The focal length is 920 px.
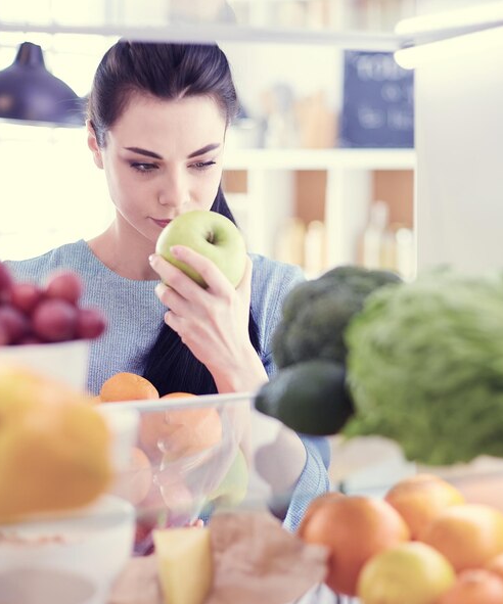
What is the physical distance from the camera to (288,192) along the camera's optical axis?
446 cm

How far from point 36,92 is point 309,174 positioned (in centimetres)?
304

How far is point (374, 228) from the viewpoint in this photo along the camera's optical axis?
4.34 m

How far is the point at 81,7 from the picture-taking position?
370 cm

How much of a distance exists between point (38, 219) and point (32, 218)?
0.08 ft

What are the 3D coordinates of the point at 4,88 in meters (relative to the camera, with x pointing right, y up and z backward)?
(-0.40, 0.35, -1.50)

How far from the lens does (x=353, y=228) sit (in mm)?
4365

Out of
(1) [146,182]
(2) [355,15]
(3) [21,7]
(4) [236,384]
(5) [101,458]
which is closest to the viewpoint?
(5) [101,458]

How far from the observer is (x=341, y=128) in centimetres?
431

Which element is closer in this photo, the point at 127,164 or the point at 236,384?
the point at 236,384

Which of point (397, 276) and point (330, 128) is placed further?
point (330, 128)

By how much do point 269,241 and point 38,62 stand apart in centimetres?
291

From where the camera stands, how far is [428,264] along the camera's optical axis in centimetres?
90

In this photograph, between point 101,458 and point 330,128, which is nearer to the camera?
point 101,458

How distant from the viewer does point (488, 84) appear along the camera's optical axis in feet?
2.75

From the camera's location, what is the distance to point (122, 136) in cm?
141

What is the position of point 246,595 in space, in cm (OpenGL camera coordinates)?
(0, -19, -61)

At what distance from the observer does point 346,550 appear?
0.62 meters

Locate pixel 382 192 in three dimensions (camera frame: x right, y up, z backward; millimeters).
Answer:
(630, 525, -4400)

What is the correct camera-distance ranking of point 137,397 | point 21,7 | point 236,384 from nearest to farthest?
point 137,397 < point 236,384 < point 21,7

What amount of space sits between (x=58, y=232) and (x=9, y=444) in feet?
11.4

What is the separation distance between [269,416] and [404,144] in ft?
12.3

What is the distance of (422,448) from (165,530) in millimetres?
178
